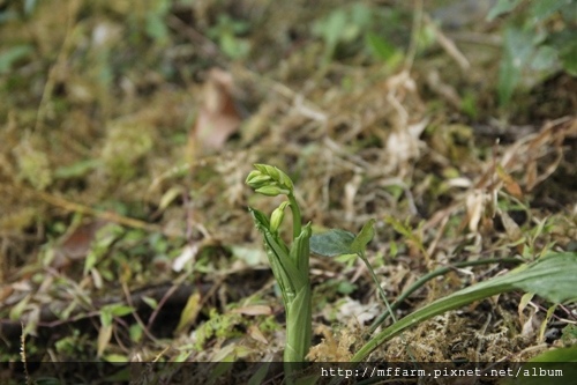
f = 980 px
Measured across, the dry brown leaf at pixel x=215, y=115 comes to 0.04 m.
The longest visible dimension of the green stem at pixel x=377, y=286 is 0.05 m.
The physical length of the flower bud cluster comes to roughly 0.03 m.
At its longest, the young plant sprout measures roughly 0.12 m.
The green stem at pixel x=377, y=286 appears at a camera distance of 0.59 m.
